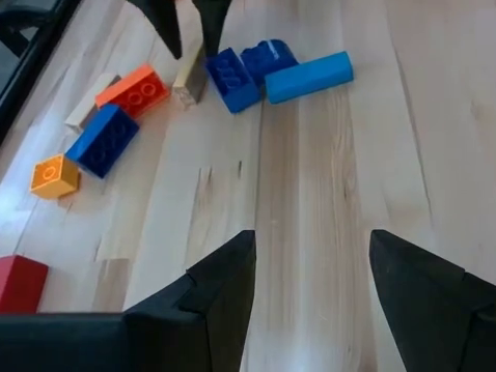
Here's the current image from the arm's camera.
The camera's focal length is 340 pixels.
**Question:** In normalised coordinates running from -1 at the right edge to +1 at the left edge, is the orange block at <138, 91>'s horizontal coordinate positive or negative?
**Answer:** Positive

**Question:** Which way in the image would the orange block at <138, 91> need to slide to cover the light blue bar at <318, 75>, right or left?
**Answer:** Right

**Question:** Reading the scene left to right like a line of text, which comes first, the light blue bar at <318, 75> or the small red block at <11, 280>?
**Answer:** The small red block

